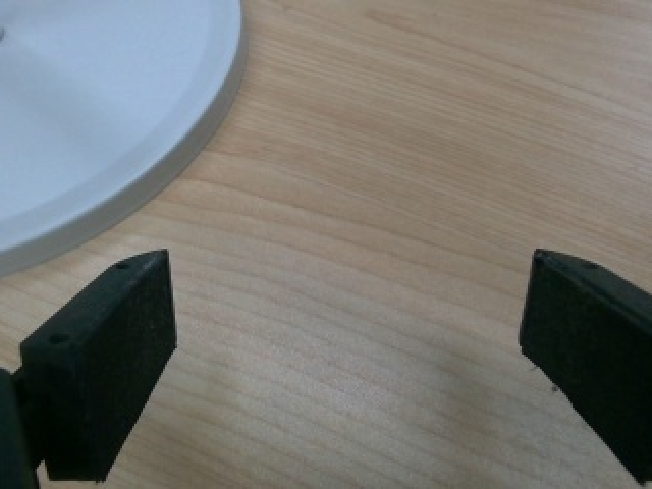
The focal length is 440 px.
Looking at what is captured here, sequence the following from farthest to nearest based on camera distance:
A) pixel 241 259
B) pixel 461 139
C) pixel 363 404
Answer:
pixel 461 139 > pixel 241 259 > pixel 363 404

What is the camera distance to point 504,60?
181 mm

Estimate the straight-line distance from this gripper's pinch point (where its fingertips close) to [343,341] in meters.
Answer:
0.026

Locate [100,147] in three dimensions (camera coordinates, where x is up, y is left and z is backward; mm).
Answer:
(33, 77, -148)

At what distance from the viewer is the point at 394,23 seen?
191 millimetres

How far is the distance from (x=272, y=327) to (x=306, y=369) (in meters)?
0.016

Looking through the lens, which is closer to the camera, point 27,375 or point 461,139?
point 27,375

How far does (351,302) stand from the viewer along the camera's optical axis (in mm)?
133

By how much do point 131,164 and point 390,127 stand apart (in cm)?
9.2

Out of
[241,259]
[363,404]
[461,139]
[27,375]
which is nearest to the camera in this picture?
[27,375]

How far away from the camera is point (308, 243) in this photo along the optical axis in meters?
0.143

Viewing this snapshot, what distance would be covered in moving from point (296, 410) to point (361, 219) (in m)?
0.063

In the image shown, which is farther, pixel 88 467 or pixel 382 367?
pixel 382 367

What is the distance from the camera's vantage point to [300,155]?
0.520 ft

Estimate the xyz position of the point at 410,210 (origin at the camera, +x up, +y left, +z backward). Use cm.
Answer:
(1.1, -2.8, -14.8)

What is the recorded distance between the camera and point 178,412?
0.389 feet

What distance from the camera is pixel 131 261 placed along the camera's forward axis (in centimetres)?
8.5

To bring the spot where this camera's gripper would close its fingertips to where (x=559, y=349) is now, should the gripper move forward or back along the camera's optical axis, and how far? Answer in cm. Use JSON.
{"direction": "back", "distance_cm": 2.7}

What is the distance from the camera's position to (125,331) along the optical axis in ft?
0.238

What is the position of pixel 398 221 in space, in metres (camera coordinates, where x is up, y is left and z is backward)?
(0.008, -0.024, -0.146)

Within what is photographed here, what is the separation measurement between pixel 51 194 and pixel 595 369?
0.154 m

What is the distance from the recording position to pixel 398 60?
181mm

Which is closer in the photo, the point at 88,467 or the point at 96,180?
the point at 88,467

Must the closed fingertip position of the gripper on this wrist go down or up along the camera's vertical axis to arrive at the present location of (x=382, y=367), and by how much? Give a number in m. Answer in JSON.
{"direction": "down", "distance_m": 0.028}

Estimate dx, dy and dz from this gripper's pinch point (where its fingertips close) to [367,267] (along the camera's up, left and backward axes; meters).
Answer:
(-0.001, -0.008, -0.026)

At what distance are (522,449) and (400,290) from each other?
5.2 centimetres

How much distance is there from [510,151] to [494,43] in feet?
0.187
